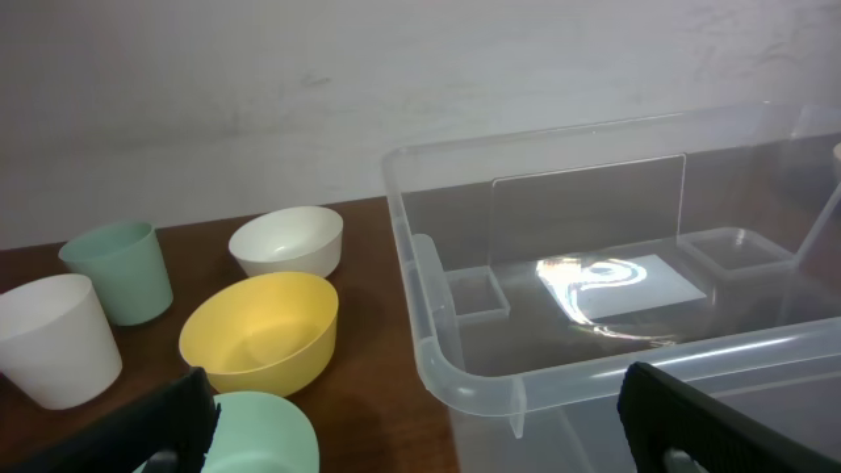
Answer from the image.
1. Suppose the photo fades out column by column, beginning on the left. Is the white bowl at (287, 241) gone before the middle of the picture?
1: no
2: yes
2
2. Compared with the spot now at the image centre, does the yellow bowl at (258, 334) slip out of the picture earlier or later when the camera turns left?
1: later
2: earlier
1
